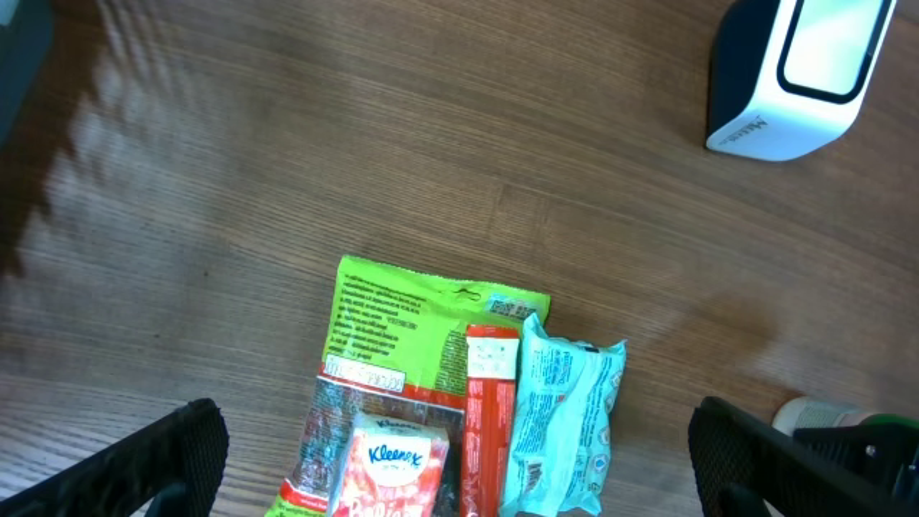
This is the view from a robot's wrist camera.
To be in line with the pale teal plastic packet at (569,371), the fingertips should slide 6.8 cm right.
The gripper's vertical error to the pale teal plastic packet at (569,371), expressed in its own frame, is 11.7 cm down.
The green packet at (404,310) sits 19.4 cm from the gripper's fingertips.
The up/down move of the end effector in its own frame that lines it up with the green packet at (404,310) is 8.2 cm down.
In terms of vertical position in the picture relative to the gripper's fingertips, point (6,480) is further down.
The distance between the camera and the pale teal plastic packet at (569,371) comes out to 28.9 cm.
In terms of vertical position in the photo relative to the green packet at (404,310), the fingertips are further down.
